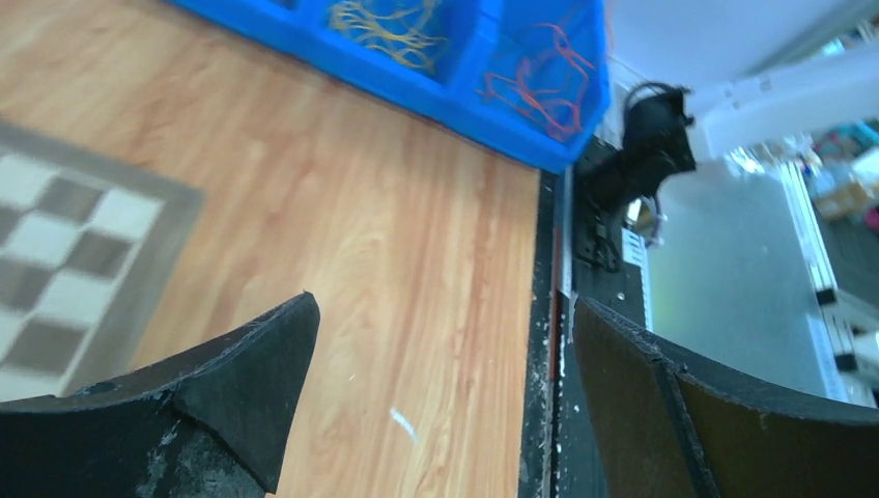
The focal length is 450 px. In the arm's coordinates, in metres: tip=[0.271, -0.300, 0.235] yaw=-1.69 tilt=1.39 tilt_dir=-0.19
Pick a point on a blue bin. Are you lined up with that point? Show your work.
Blue bin: pixel (404, 49)
Where the gripper would land, going straight down: (326, 404)
Gap right in the picture ≈ 0.032 m
Gap up in the picture ≈ 0.385 m
Picture right, in the arm's axes = (cos(yaw), sin(yaw)) = (cos(-1.69), sin(-1.69)) = (-0.119, -0.993)
Picture up, in the arm's axes = (-sin(yaw), cos(yaw)) = (0.993, -0.119)
Move = gap right × picture right + gap up × picture up = 0.032 × (-0.119, -0.993) + 0.385 × (0.993, -0.119) = (0.378, -0.078) m
Goal = tip + move = (0.271, -0.300) + (0.378, -0.078) = (0.649, -0.378) m
Distance to move = √(0.378² + (-0.078)²) = 0.386 m
Lined up (within 0.02 m)? 0.386 ≥ 0.02, so no
